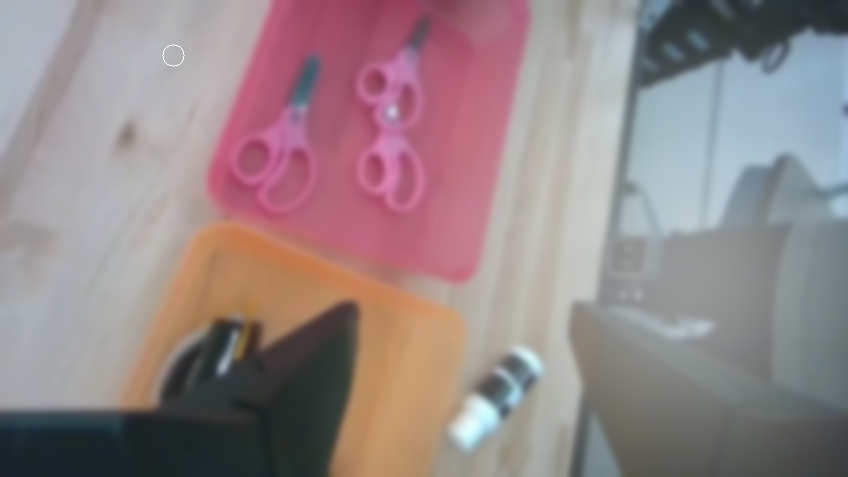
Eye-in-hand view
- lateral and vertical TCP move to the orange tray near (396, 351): left by 4 centimetres, down by 15 centimetres
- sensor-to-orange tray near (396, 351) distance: 35 centimetres
